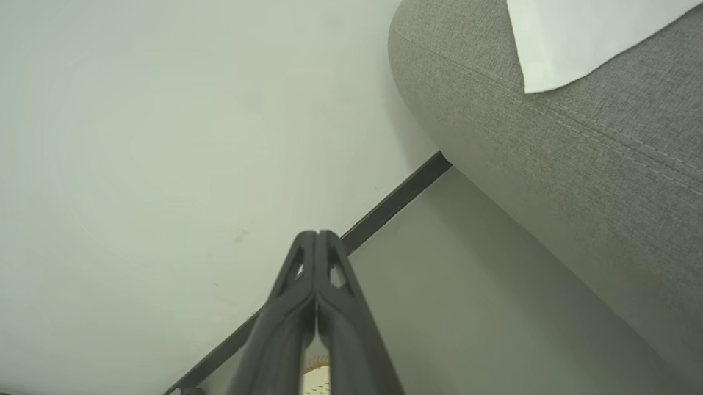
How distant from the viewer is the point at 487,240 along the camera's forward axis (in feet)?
1.88

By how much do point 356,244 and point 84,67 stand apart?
1.735 ft

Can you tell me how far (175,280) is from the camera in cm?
67.1

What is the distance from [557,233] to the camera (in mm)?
292

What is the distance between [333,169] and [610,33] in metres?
0.47

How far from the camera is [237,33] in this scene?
0.48 m

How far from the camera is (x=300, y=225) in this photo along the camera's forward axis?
0.68 m

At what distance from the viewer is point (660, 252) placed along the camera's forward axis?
181 mm

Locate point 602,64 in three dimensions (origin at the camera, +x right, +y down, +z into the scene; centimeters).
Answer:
(13.3, -7.0, 20.0)

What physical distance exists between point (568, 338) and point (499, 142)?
30.0cm

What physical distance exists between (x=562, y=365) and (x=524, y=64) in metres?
0.37

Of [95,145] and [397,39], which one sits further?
[95,145]

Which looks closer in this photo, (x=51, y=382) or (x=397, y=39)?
(x=397, y=39)

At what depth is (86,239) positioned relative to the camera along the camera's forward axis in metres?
0.58

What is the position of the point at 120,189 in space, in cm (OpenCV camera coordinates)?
(-36.3, -1.4, 55.0)

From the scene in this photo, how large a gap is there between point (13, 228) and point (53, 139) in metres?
0.18

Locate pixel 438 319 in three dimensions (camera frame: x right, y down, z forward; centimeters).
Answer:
(13.7, 19.0, 55.5)

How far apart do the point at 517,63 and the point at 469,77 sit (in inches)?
1.95

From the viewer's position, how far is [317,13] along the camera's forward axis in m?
0.50

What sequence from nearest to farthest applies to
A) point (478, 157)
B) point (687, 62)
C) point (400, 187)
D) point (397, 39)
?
point (687, 62) < point (478, 157) < point (397, 39) < point (400, 187)

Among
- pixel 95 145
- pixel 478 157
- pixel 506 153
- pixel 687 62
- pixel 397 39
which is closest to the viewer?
pixel 687 62

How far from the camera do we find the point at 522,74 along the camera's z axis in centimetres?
24.8

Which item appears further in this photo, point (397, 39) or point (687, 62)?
point (397, 39)
